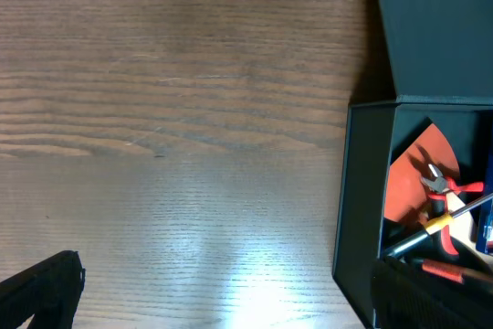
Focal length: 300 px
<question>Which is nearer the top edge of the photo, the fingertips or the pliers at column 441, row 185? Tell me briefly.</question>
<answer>The pliers at column 441, row 185 is closer to the top edge than the fingertips.</answer>
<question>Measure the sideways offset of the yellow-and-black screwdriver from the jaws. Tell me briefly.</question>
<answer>Close to 18.9 cm right.</answer>
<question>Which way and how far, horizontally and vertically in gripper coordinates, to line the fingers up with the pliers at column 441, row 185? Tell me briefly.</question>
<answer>You'd move 19.0 cm right and 6.0 cm down.</answer>
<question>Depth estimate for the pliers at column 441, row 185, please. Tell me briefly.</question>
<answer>Approximately 26.1 cm.</answer>
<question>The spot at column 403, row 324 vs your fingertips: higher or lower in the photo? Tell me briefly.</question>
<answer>In the photo, the spot at column 403, row 324 appears lower than the fingertips.</answer>
